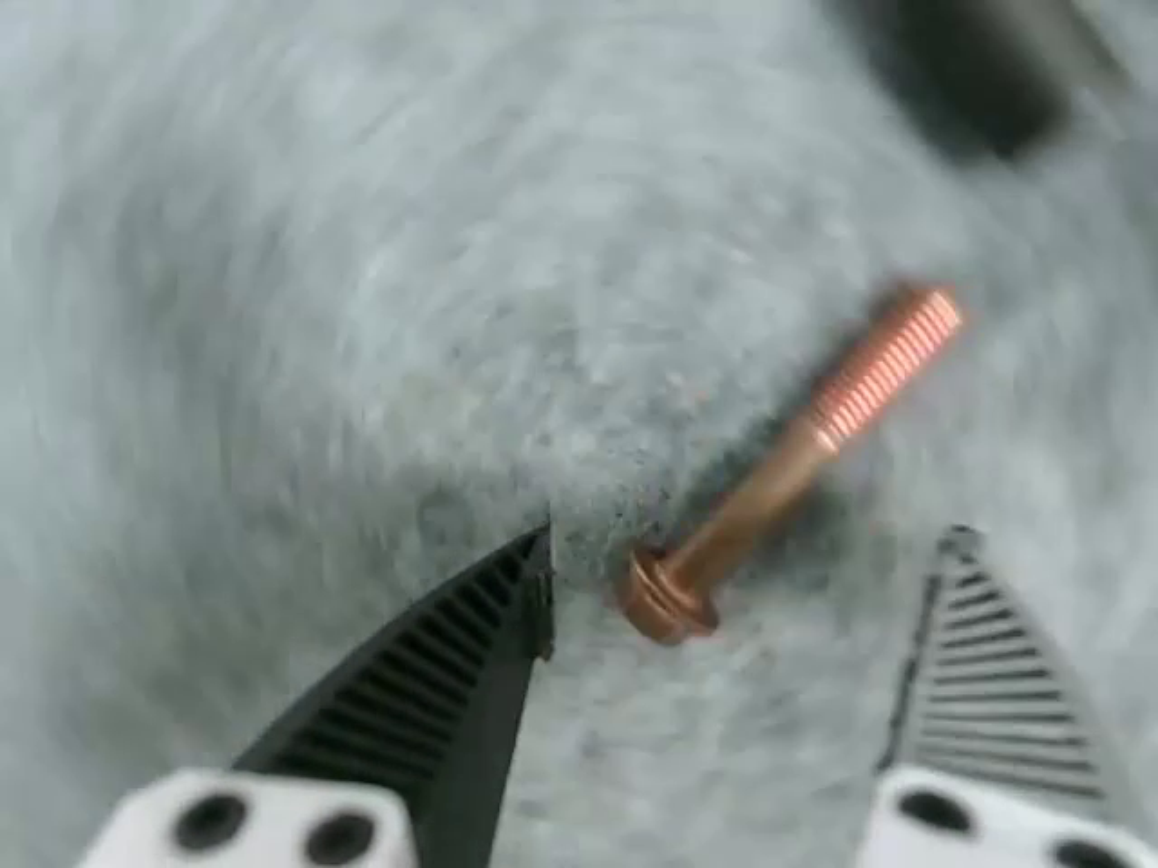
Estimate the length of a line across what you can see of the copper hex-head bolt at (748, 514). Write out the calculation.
Physical size ≈ 8.0 cm
Endpoints: (636, 627), (958, 306)
Apparent size = √((958 − 636)² + (627 − 306)²) = 455 px
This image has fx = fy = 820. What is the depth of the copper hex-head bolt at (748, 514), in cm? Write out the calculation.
Depth = focal length × physical size ÷ apparent size = 820 × 8.0 ÷ 455 = 14.4 cm
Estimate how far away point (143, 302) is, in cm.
17.4
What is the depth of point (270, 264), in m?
0.165
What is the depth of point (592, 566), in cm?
16.0
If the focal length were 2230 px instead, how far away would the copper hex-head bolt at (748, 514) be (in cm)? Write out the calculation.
Depth = focal length × physical size ÷ apparent size = 2230 × 8.0 ÷ 455 = 39.2 cm
